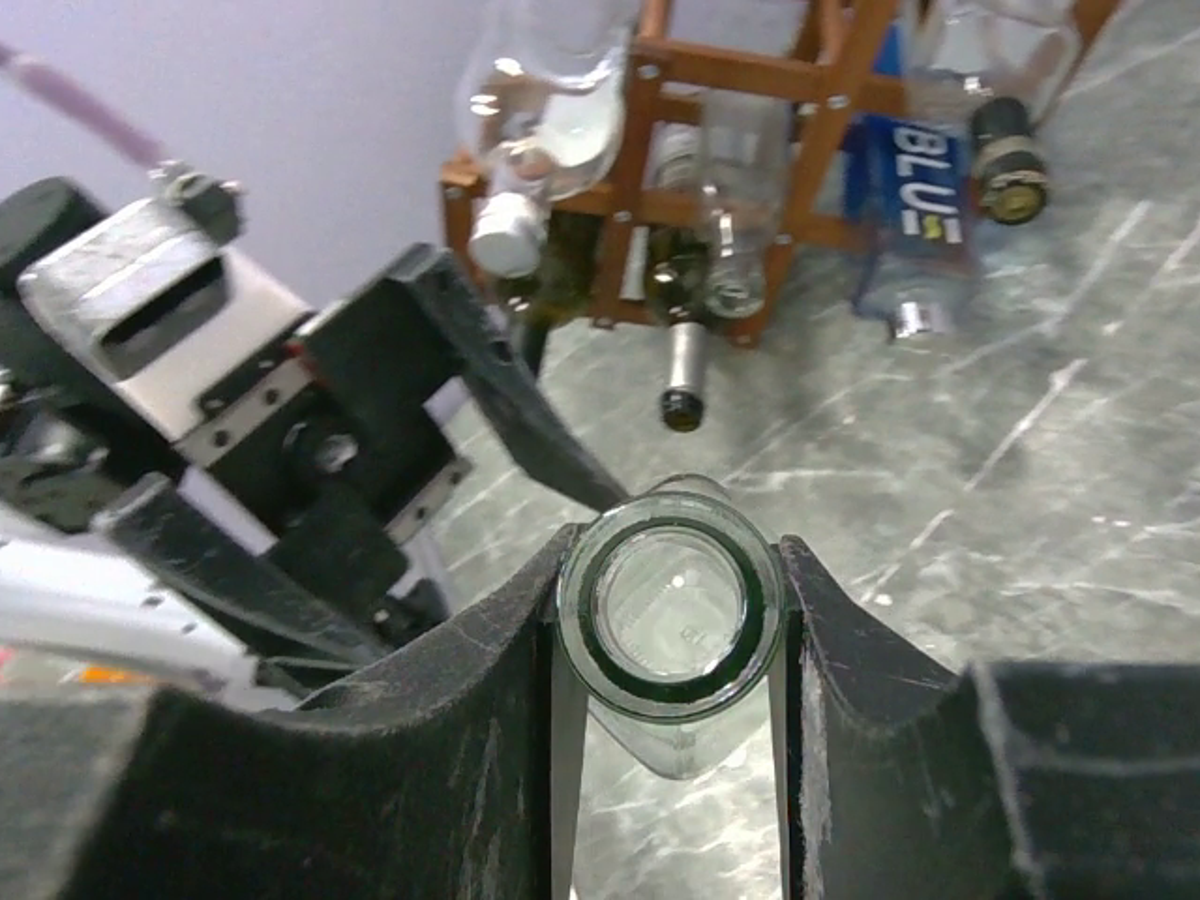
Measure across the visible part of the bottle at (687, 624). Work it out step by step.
Physical span ≈ 3.1 cm
Endpoints: (584, 680), (782, 574)
Span in pixels = √((782 - 584)² + (680 - 574)²) = 225 px
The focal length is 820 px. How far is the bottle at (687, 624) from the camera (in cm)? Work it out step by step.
Depth = focal length × physical span / span in pixels = 820 × 3.1 / 225 = 11.3 cm
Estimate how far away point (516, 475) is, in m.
0.726
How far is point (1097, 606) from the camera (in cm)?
39.3
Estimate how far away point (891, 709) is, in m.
0.068
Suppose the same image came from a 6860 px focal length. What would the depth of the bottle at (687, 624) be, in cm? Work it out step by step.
Depth = focal length × physical span / span in pixels = 6860 × 3.1 / 225 = 94.5 cm
